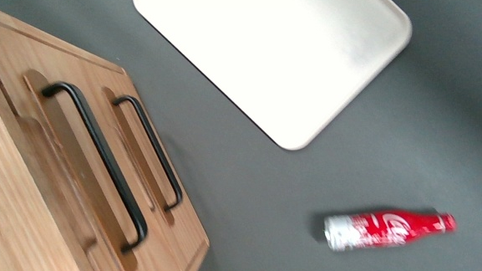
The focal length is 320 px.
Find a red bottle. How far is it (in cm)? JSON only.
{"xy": [384, 228], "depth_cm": 49.0}
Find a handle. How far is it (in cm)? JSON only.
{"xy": [48, 91], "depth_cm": 28.5}
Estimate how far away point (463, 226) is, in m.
0.52
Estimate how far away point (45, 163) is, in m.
0.26
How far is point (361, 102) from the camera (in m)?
0.51
